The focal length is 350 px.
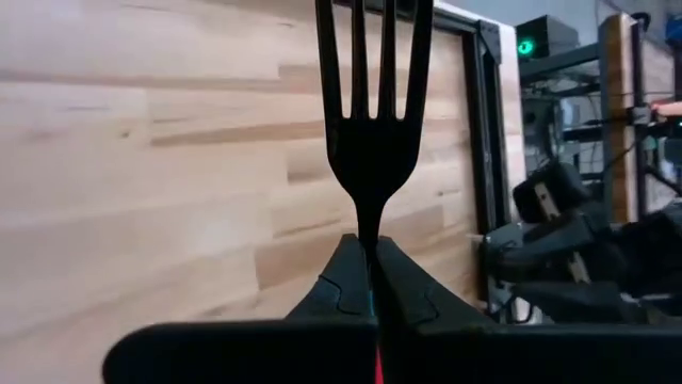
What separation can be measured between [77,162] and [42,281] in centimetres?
7.8

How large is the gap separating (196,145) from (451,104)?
37.0 cm

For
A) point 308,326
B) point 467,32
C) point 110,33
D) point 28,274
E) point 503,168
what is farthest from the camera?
point 503,168

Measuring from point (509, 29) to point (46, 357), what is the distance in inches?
28.99

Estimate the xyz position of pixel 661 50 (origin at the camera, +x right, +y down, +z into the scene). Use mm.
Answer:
(1415, -644, 1523)

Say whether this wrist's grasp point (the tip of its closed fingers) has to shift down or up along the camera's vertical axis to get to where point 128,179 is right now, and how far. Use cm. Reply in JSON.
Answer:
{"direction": "up", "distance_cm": 3.0}

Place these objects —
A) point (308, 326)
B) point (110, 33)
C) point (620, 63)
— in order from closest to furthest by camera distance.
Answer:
point (308, 326) → point (110, 33) → point (620, 63)

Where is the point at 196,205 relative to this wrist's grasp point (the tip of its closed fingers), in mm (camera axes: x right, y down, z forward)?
(-128, -11, 168)

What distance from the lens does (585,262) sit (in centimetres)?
28.4

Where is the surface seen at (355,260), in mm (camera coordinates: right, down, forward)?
(3, 16, 86)

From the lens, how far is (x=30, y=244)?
214 millimetres

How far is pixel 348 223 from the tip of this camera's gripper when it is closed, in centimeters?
27.0

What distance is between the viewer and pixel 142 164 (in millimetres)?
252

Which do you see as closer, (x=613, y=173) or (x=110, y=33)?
(x=110, y=33)

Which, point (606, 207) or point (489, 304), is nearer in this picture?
point (489, 304)

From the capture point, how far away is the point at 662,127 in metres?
1.277

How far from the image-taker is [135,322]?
0.250 meters

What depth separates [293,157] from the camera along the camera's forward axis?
335mm

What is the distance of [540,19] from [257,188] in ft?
6.538

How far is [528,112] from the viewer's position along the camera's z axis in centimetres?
209.7

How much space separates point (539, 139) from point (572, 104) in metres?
0.572

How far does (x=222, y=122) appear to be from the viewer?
0.290 m

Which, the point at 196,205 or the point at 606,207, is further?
the point at 606,207

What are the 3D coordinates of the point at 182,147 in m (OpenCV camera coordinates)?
(-0.126, -0.038, 0.271)

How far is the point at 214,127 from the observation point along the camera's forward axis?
0.287 metres

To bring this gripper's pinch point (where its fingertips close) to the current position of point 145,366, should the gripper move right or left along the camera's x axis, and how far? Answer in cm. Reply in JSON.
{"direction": "left", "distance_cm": 3.1}

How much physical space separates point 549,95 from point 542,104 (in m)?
0.097
